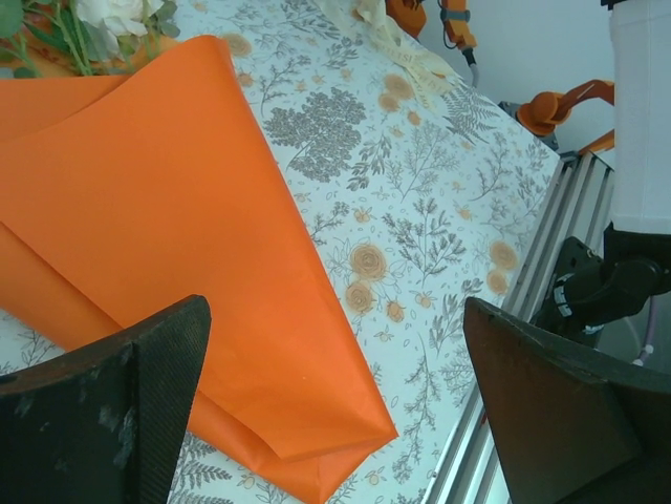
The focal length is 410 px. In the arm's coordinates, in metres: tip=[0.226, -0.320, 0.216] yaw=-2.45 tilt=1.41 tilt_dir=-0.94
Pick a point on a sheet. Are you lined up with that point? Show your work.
Sheet: pixel (417, 200)
Spot straight below the gripper: (258, 391)
Gap right in the image ≈ 0.168 m
Gap up in the image ≈ 0.235 m
Image right, in the arm's axes = (cos(yaw), sin(yaw)) = (cos(-2.45), sin(-2.45)) = (-0.770, -0.638)
Image up, in the arm's axes = (-sin(yaw), cos(yaw)) = (0.638, -0.770)
Move = gap right × image right + gap up × image up = 0.168 × (-0.770, -0.638) + 0.235 × (0.638, -0.770) = (0.021, -0.288) m
Goal = tip + move = (0.226, -0.320) + (0.021, -0.288) = (0.247, -0.608) m
Distance to move = √(0.021² + (-0.288)²) = 0.289 m
Lined up (within 0.02 m)? 0.289 ≥ 0.02, so no
